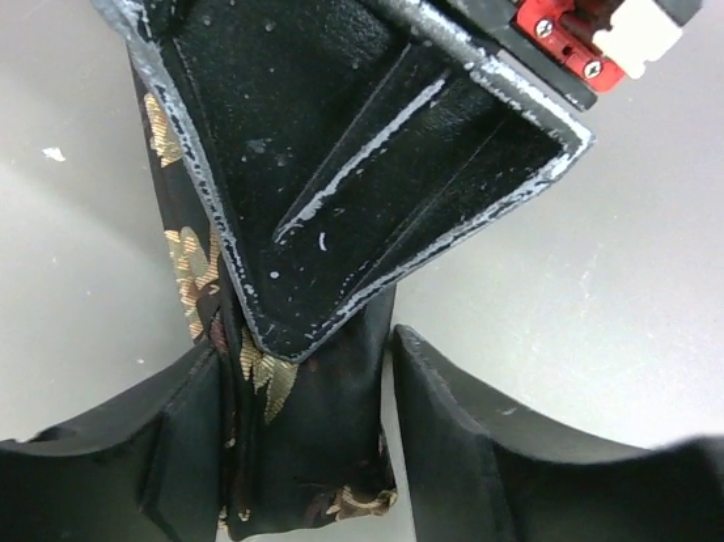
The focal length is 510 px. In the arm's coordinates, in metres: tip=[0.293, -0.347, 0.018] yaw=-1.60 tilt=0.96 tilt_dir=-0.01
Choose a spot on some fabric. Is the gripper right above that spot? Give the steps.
Fabric: pixel (303, 449)
Spot straight below the gripper: (315, 338)
Gap right in the picture ≈ -0.002 m
Gap up in the picture ≈ -0.027 m
Picture right, in the arm's axes = (cos(yaw), sin(yaw)) = (cos(-1.60), sin(-1.60)) = (-0.029, -1.000)
Picture up, in the arm's axes = (-sin(yaw), cos(yaw)) = (1.000, -0.029)
Move = gap right × picture right + gap up × picture up = -0.002 × (-0.029, -1.000) + (-0.027) × (1.000, -0.029) = (-0.027, 0.003) m
Goal = tip + move = (0.293, -0.347) + (-0.027, 0.003) = (0.266, -0.344) m
Distance to move = √((-0.027)² + 0.003²) = 0.027 m
Lined up (within 0.02 m)? 0.027 ≥ 0.02, so no
